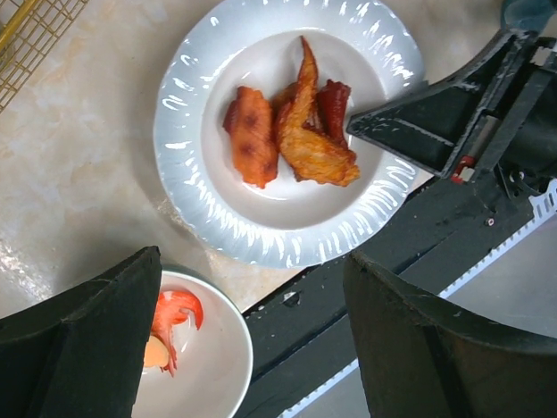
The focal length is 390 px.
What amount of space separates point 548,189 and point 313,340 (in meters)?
0.314

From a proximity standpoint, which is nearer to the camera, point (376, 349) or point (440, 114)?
point (376, 349)

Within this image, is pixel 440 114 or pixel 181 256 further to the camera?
pixel 181 256

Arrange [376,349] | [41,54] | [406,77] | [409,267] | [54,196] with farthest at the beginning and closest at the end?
[409,267] → [406,77] → [54,196] → [41,54] → [376,349]

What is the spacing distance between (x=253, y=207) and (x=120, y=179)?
10.5cm

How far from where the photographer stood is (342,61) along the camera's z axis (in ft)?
0.952

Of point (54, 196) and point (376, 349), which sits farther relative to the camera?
point (54, 196)

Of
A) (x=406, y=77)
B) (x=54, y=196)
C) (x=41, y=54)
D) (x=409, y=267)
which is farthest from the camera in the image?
(x=409, y=267)

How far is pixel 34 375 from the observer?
62mm

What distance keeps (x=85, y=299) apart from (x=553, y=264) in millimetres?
543

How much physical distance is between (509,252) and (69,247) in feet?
1.478

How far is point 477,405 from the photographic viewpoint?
0.064 metres

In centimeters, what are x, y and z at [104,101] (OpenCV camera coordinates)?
(-12.6, -7.8, 26.9)

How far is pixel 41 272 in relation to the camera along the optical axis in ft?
0.913

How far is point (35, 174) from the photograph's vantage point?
0.262 metres

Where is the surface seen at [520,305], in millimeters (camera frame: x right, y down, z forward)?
(286, 115, 477)

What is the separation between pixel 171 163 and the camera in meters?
0.263

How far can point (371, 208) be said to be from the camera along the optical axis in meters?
0.325

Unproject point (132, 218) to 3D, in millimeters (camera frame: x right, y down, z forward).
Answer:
(-115, 7, 295)

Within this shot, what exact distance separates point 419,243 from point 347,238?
0.114 m

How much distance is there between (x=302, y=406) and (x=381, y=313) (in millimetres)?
334

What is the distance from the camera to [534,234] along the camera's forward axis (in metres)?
0.459

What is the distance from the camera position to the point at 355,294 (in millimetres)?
133
